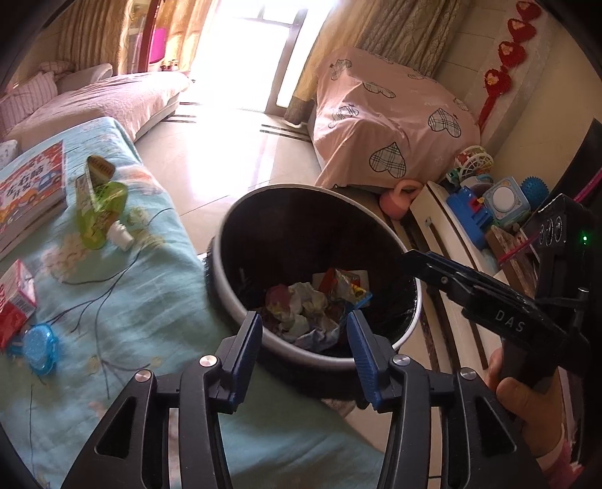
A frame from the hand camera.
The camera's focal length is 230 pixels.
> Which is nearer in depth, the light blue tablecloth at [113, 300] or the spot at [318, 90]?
light blue tablecloth at [113, 300]
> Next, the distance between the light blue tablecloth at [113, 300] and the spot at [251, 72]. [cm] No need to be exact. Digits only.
292
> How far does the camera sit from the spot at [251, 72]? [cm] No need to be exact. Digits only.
202
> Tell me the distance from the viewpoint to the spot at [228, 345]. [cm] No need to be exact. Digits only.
9
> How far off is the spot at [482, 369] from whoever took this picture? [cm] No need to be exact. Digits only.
56
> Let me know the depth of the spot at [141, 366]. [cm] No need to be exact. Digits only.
11
